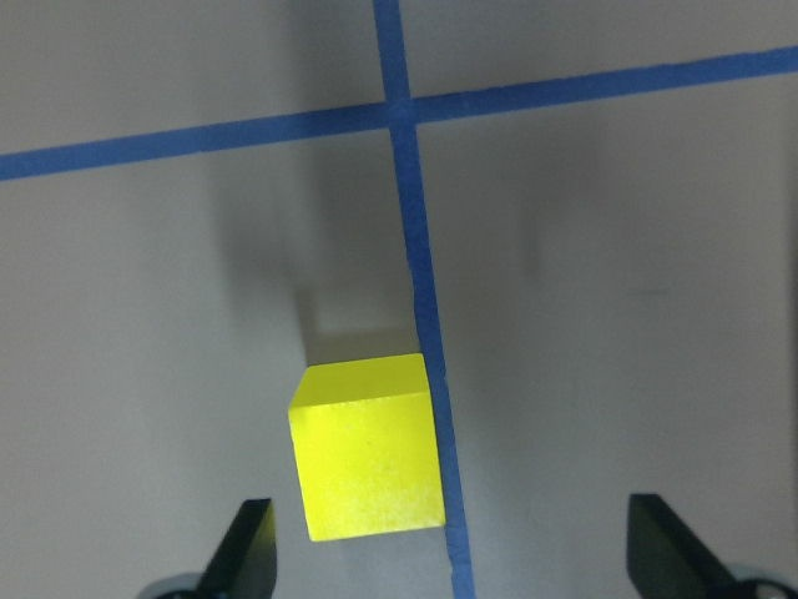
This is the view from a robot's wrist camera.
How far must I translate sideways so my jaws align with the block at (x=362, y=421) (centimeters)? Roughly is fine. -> My estimate is 3 cm to the left.
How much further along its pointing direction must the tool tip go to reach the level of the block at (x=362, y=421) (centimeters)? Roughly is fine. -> 4 cm in the pointing direction.
